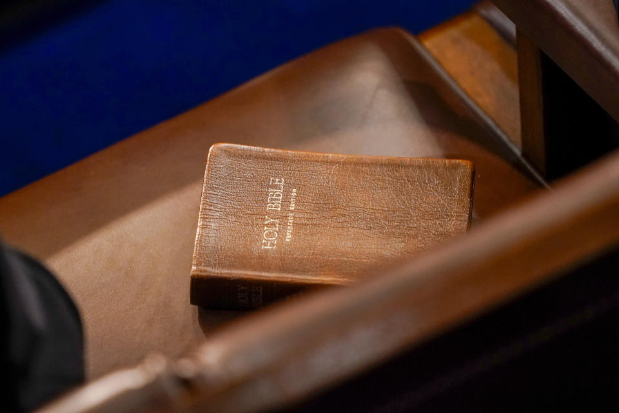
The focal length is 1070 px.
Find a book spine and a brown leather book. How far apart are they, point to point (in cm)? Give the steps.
Book spine: pixel (241, 292), depth ≈ 83.0 cm
Brown leather book: pixel (316, 219), depth ≈ 85.0 cm
Difference across the image ≈ 8.1 cm
Depth difference = 85.0 − 83.0 = 2.0 cm
Distance = √(difference across the image² + depth difference²) = √(8.1² + 2.0²) = 8.3 cm
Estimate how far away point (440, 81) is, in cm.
98.8
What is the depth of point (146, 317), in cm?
86.3
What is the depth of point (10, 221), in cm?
92.7
